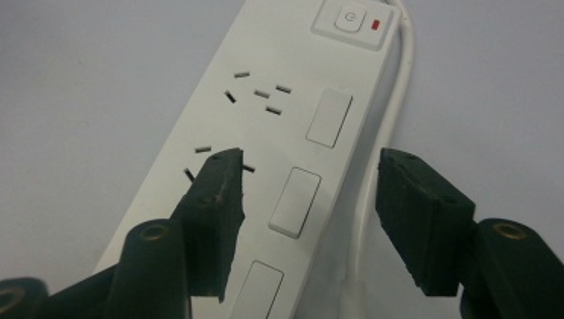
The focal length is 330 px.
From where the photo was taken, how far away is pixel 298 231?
0.137 metres

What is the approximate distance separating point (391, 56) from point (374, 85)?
0.135 ft

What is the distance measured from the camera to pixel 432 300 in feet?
0.487

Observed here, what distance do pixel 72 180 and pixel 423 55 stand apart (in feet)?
0.690

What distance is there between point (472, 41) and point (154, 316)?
0.213 m

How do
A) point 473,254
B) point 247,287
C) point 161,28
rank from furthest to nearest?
point 161,28 → point 247,287 → point 473,254

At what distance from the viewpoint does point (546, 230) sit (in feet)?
0.507

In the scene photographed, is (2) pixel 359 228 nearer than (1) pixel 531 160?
Yes

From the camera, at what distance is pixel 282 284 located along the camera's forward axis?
0.132m

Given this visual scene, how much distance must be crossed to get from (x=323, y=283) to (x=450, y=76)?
132mm

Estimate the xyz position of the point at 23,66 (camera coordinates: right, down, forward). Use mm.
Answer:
(-168, -61, 211)

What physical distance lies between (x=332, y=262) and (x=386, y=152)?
0.078m

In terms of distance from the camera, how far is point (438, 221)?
0.070m

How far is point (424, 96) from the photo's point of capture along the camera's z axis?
0.594 ft

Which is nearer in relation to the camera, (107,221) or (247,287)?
(247,287)

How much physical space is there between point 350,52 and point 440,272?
0.123m

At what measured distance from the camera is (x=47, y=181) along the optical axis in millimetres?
182

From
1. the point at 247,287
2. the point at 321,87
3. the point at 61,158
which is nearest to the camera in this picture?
the point at 247,287

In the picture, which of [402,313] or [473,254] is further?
[402,313]

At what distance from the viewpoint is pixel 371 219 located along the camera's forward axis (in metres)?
0.162

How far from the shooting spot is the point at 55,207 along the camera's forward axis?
0.177 metres

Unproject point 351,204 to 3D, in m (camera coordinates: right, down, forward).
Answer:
(0.035, 0.022, 0.164)

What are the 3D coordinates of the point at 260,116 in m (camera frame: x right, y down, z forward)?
(-0.010, -0.021, 0.158)
